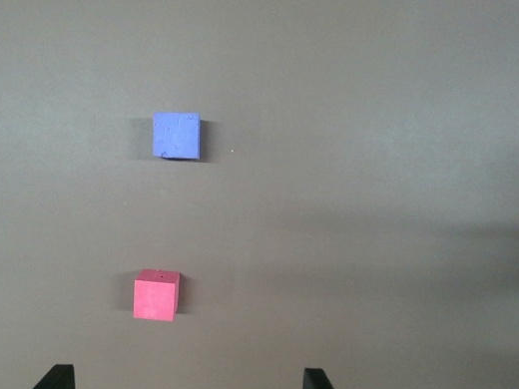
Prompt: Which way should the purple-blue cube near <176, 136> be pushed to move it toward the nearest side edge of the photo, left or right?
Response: left

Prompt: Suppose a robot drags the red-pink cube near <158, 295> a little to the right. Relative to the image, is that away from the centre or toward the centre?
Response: toward the centre

